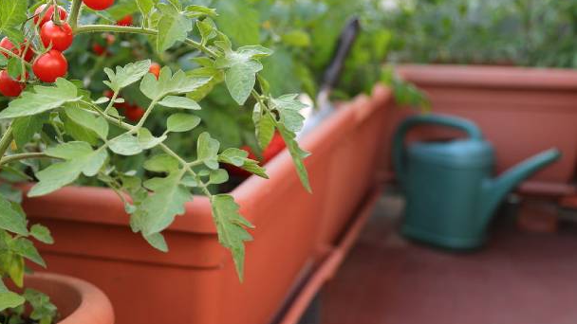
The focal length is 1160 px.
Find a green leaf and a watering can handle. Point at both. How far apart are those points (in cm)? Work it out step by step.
Green leaf: at (231, 228), depth ≈ 100.1 cm
Watering can handle: at (426, 121), depth ≈ 275.4 cm
Offset across the image ≈ 50.3 cm
Depth offset = 275.4 − 100.1 = 175.3 cm
Straight-line distance = √(offset across the image² + depth offset²) = √(50.3² + 175.3²) = 182.4 cm
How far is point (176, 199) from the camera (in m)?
0.967
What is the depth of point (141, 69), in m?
1.014
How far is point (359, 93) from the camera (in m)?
2.334
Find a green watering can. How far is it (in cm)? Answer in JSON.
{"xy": [453, 183], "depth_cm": 257.4}
